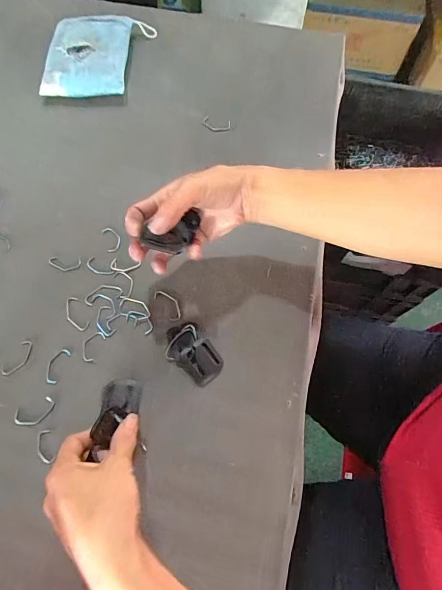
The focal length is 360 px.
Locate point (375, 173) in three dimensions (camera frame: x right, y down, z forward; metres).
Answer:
(0.140, -0.110, 0.328)

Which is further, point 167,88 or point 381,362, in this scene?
point 167,88

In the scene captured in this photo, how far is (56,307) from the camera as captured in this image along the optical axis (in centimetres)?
39.0

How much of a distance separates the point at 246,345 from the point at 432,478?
0.683 feet

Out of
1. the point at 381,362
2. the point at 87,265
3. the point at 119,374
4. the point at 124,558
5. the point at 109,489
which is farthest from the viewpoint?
the point at 381,362

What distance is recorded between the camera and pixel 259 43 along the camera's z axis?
22.26 inches

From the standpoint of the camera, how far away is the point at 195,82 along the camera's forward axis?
0.570 m

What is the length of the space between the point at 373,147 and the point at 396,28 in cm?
105.1

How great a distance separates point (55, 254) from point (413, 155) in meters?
0.697

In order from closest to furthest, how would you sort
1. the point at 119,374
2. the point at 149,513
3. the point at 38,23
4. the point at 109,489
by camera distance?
the point at 109,489, the point at 149,513, the point at 119,374, the point at 38,23

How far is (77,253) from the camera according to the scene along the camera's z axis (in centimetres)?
42.3

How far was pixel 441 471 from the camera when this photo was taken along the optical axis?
321 mm

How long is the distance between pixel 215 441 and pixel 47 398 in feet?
0.552

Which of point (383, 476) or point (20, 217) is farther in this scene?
point (20, 217)

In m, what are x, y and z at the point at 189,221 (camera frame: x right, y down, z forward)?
(-0.030, -0.071, 0.354)

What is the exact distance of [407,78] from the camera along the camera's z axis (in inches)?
63.48

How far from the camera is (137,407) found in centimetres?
34.8

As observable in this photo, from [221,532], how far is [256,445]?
7.7cm

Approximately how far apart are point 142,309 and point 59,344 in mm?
92

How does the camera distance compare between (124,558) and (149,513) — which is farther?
(149,513)

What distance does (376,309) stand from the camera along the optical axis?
2.613 ft

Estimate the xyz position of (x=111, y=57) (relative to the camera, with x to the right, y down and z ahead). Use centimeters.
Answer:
(-15.9, -34.5, 52.7)

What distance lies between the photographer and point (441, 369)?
0.452 metres
